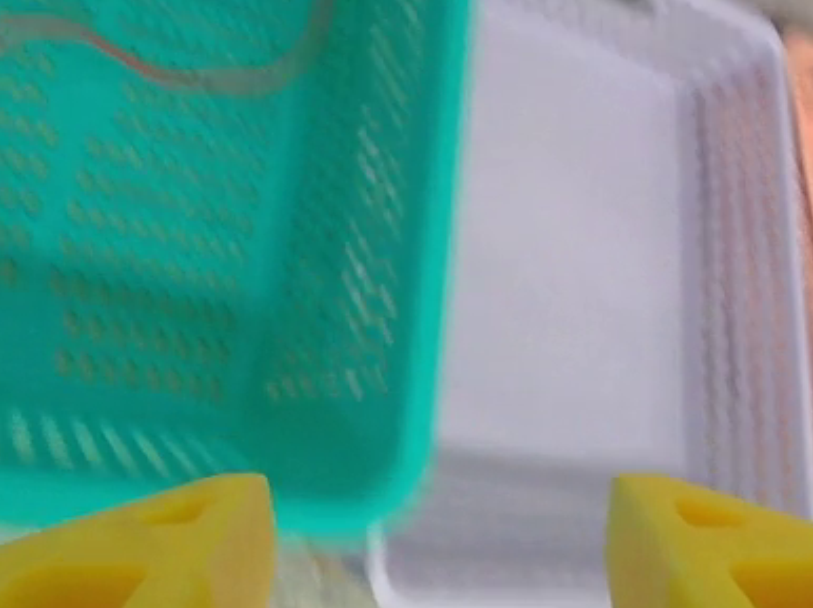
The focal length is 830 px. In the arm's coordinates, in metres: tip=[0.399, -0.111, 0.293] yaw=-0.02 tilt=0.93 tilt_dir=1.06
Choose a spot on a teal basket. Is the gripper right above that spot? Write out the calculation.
Teal basket: at (213, 270)
Spot straight below the gripper: (57, 509)
Gap right in the image ≈ 0.051 m
Gap up in the image ≈ 0.101 m
Image right, in the arm's axes = (cos(yaw), sin(yaw)) = (cos(-0.02), sin(-0.02)) = (1.000, -0.020)
Image up, in the arm's axes = (-sin(yaw), cos(yaw)) = (0.020, 1.000)
Move = gap right × image right + gap up × image up = 0.051 × (1.000, -0.020) + 0.101 × (0.020, 1.000) = (0.053, 0.100) m
Goal = tip + move = (0.399, -0.111) + (0.053, 0.100) = (0.452, -0.011) m
Length of the move = √(0.053² + 0.100²) = 0.113 m
Lined up (within 0.02 m)? 0.113 ≥ 0.02, so no
